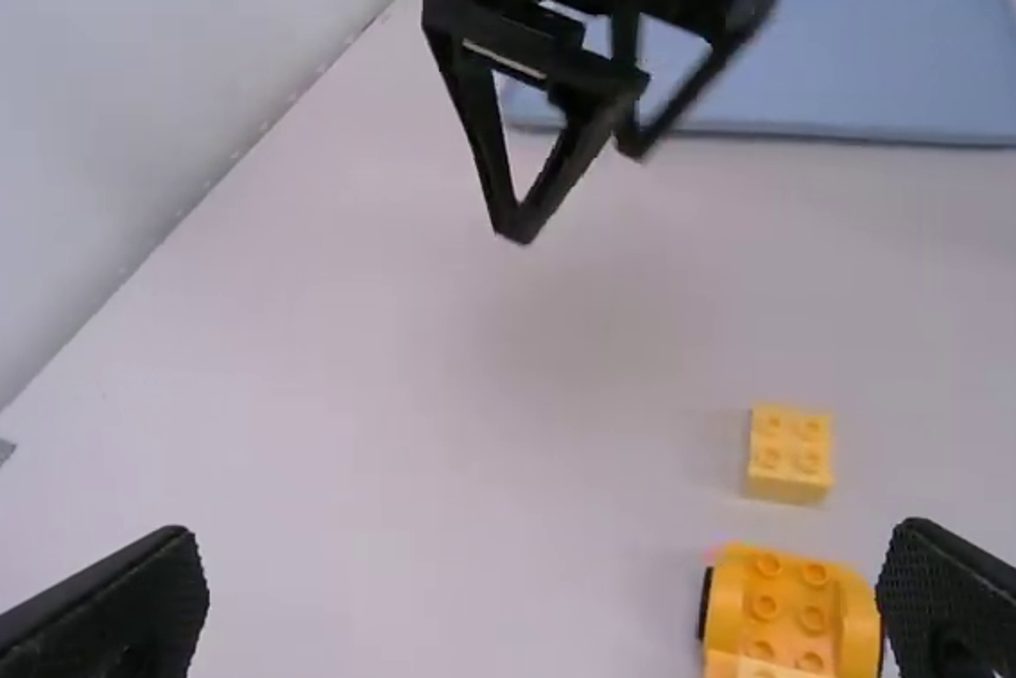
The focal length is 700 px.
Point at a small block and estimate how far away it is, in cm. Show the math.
Pixel: (791, 456)
Opposite edges: (788, 502), (794, 407)
Apparent size = sqrt((794 - 788)^2 + (502 - 407)^2) = 95 px
True size: about 4.1 cm
Depth = focal length * true size / apparent size = 700 * 4.1 / 95 = 30.2 cm
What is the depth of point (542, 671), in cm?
26.3
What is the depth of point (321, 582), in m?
0.300
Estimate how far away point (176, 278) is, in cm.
46.6
